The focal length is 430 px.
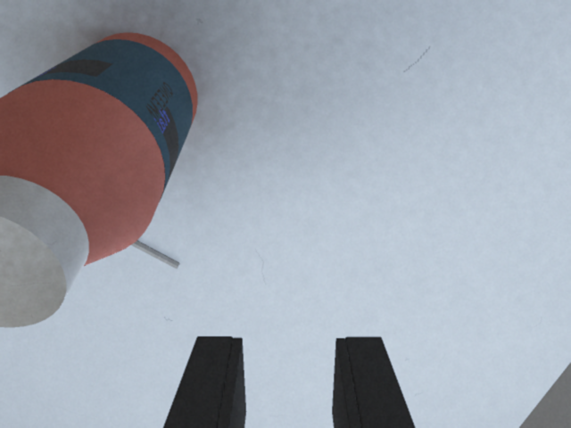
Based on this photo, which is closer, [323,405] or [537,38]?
[537,38]

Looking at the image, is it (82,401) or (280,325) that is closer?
(280,325)

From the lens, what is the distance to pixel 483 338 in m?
0.28

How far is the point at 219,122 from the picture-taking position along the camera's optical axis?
19.4 centimetres

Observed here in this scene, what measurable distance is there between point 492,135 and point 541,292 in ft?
0.38

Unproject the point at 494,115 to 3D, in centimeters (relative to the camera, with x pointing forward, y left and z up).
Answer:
(19.6, -9.5, 4.5)

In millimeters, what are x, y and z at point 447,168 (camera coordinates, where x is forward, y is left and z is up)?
(210, -79, 22)

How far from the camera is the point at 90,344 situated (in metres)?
0.27

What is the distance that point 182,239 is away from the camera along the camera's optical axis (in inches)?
8.92

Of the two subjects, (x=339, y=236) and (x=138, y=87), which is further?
(x=339, y=236)

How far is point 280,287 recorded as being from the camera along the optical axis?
247mm

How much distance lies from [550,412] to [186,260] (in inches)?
59.01

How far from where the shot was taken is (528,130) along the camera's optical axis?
0.660 ft

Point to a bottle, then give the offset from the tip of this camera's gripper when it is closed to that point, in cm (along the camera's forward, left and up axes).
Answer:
[85,165], offset (-0.4, 4.7, 4.9)

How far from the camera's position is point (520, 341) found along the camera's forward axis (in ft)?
0.91

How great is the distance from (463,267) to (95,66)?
0.21m

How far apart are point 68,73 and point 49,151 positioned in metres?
0.03

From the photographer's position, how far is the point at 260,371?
285 millimetres
